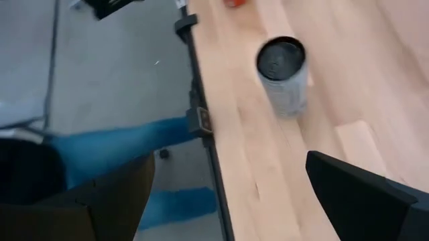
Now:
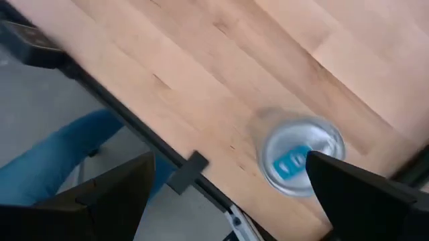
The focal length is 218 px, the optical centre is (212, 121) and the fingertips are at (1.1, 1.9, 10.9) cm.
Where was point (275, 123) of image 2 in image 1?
out of view
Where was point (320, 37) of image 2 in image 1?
out of view
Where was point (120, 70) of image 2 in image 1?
[236, 165]
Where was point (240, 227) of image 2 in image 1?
out of view
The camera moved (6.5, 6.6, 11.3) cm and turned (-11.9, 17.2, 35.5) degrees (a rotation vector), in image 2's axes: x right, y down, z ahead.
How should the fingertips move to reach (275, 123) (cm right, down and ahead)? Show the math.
In image 1: out of view, so can't triangulate
Depth ≈ 26.4 cm
Right of the camera = (x − centre x) × depth ÷ focal length = (275 − 212) × 26.4 ÷ 218 = 7.6 cm
Down from the camera = (y − centre y) × depth ÷ focal length = (123 − 121) × 26.4 ÷ 218 = 0.2 cm
Offset = (right, down, depth) − fingertips = (7.6, 0.2, 26.4) − (1.1, 1.9, 10.9) = (6.5, -1.7, 15.5) cm
Between the fingers? no
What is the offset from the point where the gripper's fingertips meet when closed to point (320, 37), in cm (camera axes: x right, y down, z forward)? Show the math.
In image 1: out of view, so can't triangulate
Depth ≈ 24.7 cm
Right of the camera = (x − centre x) × depth ÷ focal length = (320 − 212) × 24.7 ÷ 218 = 12.2 cm
Down from the camera = (y − centre y) × depth ÷ focal length = (37 − 121) × 24.7 ÷ 218 = -9.5 cm
Offset = (right, down, depth) − fingertips = (12.2, -9.5, 24.7) − (1.1, 1.9, 10.9) = (11.1, -11.4, 13.8) cm
Between the fingers? no
